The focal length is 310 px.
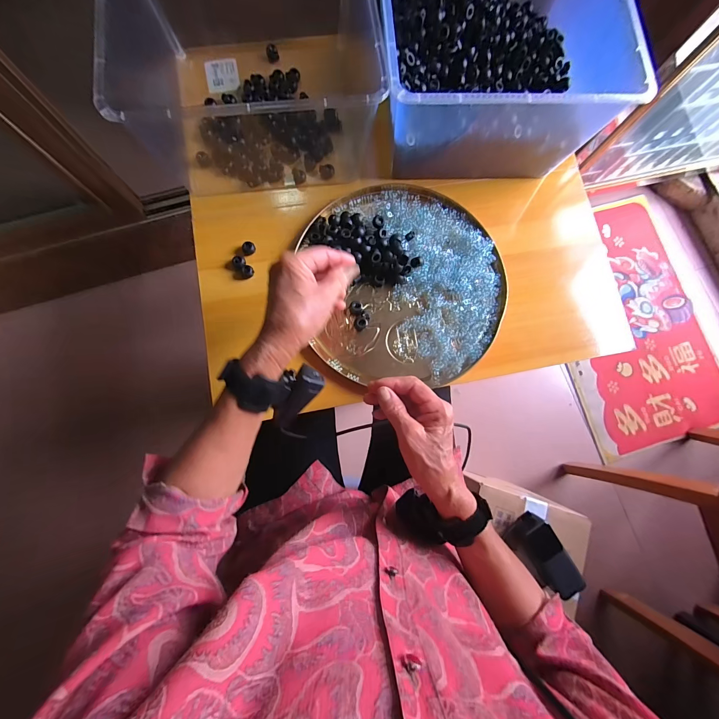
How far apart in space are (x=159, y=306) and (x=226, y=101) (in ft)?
2.657

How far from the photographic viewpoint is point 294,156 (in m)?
0.453

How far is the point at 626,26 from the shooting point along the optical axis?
1.216 ft

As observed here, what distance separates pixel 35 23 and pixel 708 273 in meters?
2.536

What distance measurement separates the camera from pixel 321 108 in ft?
1.560

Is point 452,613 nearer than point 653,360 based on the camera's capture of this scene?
Yes

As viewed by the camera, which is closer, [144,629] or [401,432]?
[144,629]

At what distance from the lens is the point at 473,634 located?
0.836ft

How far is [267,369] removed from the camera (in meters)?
0.283

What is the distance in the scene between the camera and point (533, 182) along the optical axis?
1.661 ft

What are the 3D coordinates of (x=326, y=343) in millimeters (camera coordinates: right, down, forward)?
(-45, -22, 423)

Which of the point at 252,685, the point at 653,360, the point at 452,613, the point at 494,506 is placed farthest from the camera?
the point at 653,360

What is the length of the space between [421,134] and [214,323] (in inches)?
14.58

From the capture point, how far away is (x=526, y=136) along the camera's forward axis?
1.316 feet

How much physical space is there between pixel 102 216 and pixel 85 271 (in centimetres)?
16.8

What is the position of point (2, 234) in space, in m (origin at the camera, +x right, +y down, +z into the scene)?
(-0.925, -0.323, 0.800)

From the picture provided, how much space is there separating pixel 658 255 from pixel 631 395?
501 mm

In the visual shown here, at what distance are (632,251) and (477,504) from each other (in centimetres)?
119.7

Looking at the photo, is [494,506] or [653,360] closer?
[494,506]

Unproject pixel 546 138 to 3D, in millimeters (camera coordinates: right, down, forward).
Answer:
(244, -288, 403)

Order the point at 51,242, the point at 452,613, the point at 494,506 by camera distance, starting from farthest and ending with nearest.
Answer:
the point at 51,242
the point at 494,506
the point at 452,613

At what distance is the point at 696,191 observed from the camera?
1037mm

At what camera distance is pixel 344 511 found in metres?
0.374
